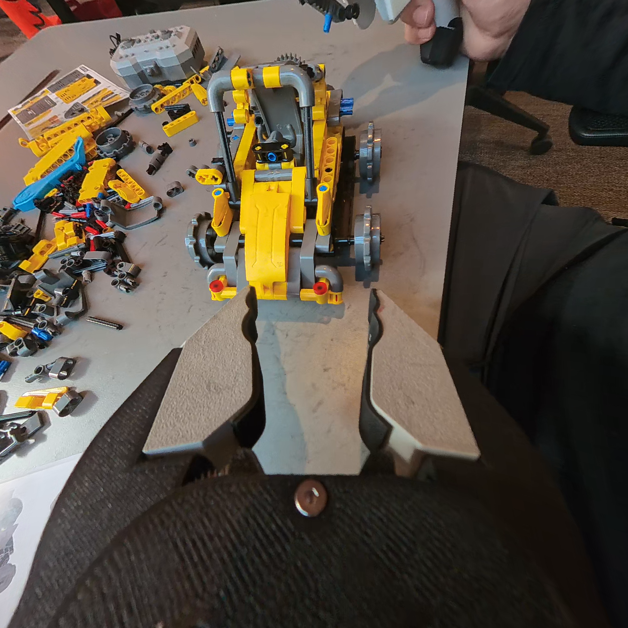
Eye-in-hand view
### is the spot at pixel (72, 390) more distant from the lens than the spot at pixel (371, 359)
A: No
B: Yes
B

### Checking: how far is the spot at pixel (549, 345) from my camera right now?
A: 91 millimeters
B: 181 millimeters
B

### Would the spot at pixel (302, 367) be more than 360 millimeters from the camera in this shot?
A: Yes
B: No
B

### Checking: how far is the spot at pixel (104, 397) from my camera right now?
A: 177 millimeters
B: 100 millimeters
A

### So how much further back is the spot at pixel (378, 198) than the spot at pixel (335, 326), then?
A: 62 millimeters
B: 105 millimeters
C: 36 millimeters
D: 21 millimeters
C

